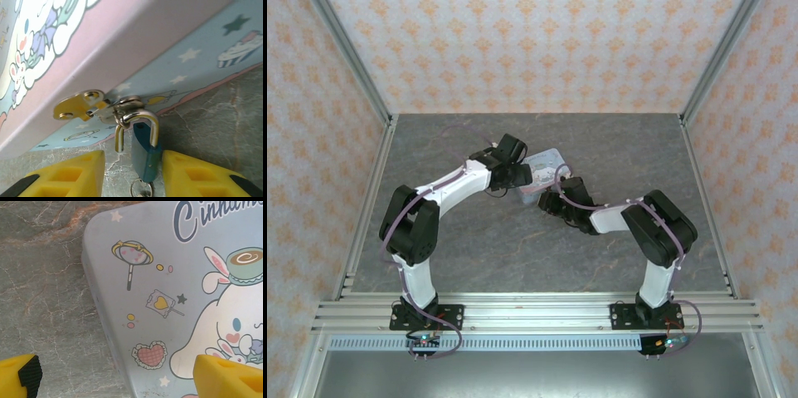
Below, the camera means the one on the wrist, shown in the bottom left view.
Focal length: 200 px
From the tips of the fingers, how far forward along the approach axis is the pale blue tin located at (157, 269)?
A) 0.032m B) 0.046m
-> A
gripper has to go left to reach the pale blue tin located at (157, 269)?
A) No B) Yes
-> A
